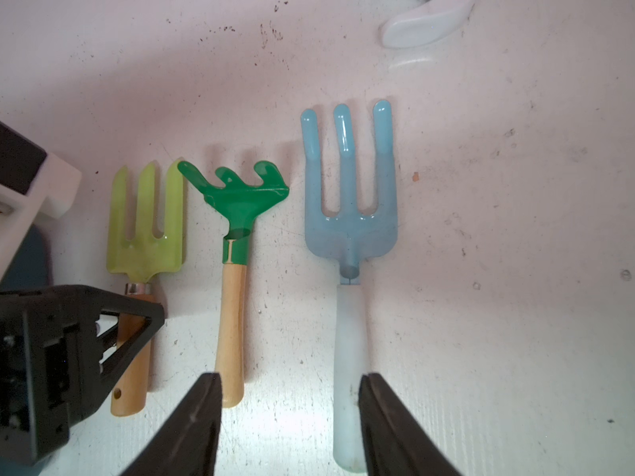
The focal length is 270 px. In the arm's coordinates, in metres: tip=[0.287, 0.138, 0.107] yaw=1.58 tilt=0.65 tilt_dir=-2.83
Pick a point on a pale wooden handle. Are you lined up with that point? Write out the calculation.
Pale wooden handle: at (230, 371)
Going straight down, the gripper lands at: (329, 336)
Gap right in the picture: about -0.064 m
Gap up in the picture: about -0.020 m
Picture right, in the arm's axes = (cos(yaw), sin(yaw)) = (cos(1.58), sin(1.58)) = (-0.009, 1.000)
Picture up, in the arm's axes = (-sin(yaw), cos(yaw)) = (-1.000, -0.009)
Move = gap right * picture right + gap up * picture up = -0.064 * (-0.009, 1.000) + (-0.020) * (-1.000, -0.009) = (0.021, -0.064) m
Target = tip + move = (0.287, 0.138) + (0.021, -0.064) = (0.308, 0.074) m
Distance to move = sqrt(0.021^2 + (-0.064)^2) = 0.067 m
Lined up (within 0.02 m)? 0.067 >= 0.02, so no
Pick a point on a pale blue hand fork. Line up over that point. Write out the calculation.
Pale blue hand fork: at (349, 237)
Going straight down, the gripper lands at: (329, 336)
Gap right in the picture: about 0.016 m
Gap up in the picture: about 0.065 m
Picture right, in the arm's axes = (cos(yaw), sin(yaw)) = (cos(1.58), sin(1.58)) = (-0.009, 1.000)
Picture up, in the arm's axes = (-sin(yaw), cos(yaw)) = (-1.000, -0.009)
Move = gap right * picture right + gap up * picture up = 0.016 * (-0.009, 1.000) + 0.065 * (-1.000, -0.009) = (-0.065, 0.015) m
Target = tip + move = (0.287, 0.138) + (-0.065, 0.015) = (0.222, 0.153) m
Distance to move = sqrt((-0.065)^2 + 0.015^2) = 0.067 m
Lined up to begin with (within 0.02 m)? 0.067 >= 0.02, so no
